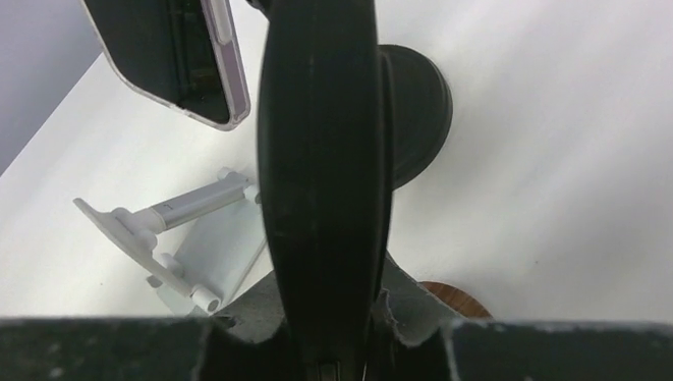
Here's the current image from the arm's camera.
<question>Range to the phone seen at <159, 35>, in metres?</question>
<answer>Approximately 0.164 m.</answer>
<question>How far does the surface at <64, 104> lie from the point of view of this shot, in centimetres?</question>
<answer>Around 51.9 cm.</answer>
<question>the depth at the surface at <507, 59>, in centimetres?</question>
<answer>27.7 cm.</answer>
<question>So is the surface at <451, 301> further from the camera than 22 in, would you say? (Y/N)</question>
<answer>N</answer>
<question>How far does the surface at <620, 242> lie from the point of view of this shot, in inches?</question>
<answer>It's 8.4 in away.</answer>
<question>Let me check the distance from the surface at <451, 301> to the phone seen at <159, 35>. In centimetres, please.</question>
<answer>Looks like 18.4 cm.</answer>
